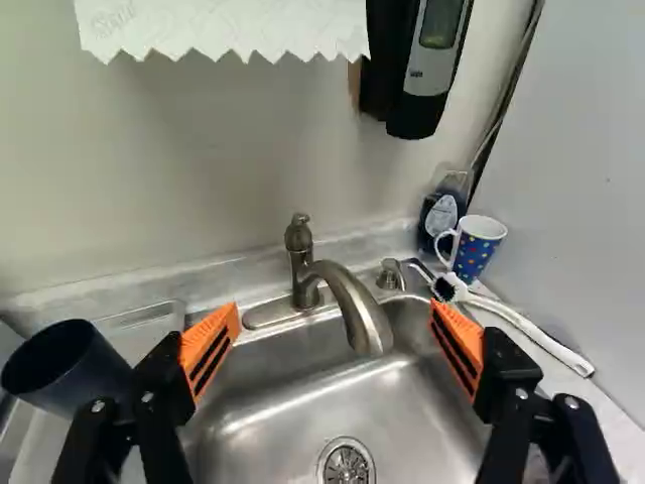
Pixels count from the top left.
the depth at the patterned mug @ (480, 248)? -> Approximately 47.8 cm.
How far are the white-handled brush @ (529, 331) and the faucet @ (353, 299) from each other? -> Estimated: 39.8 cm.
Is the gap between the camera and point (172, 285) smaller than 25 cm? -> Nope.
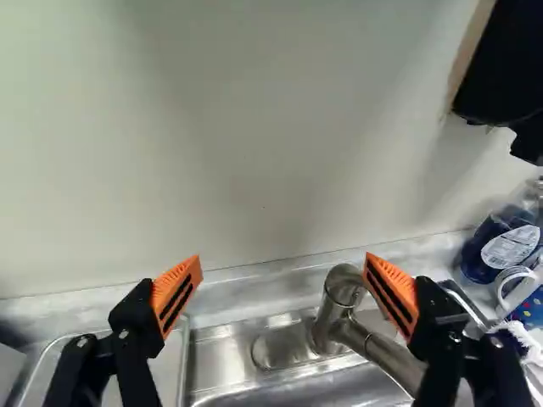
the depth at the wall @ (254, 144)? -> Approximately 22.4 cm.
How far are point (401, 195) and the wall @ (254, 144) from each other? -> Estimated: 24.5 cm.
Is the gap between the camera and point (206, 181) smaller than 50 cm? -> Yep.
